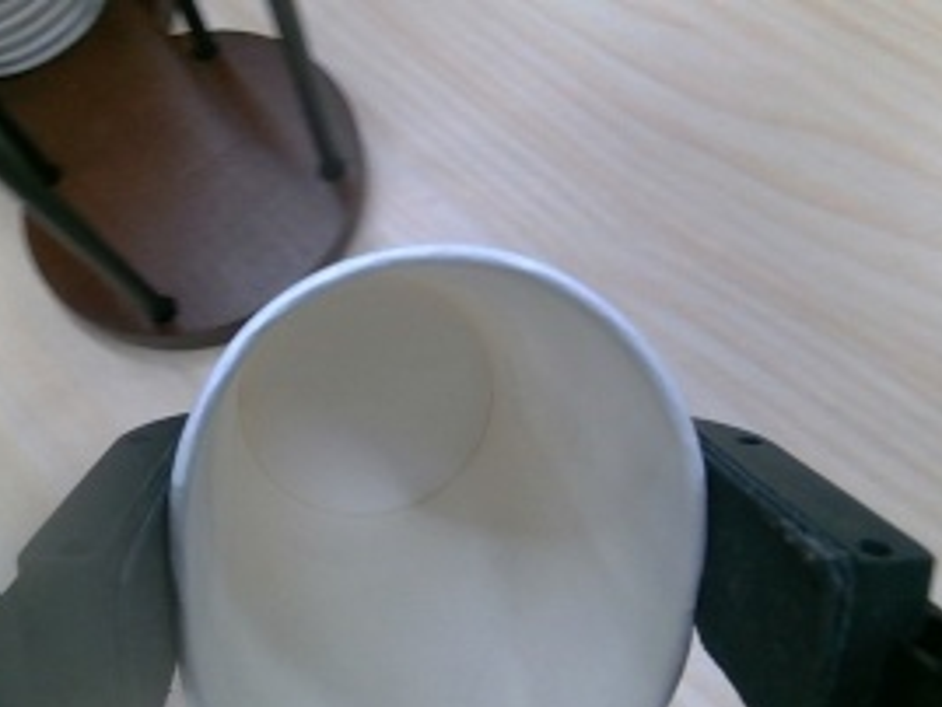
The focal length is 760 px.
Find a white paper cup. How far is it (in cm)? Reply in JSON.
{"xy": [435, 481], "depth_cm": 15.9}
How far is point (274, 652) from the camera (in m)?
0.100
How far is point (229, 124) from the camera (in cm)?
23.1
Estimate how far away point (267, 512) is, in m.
0.140
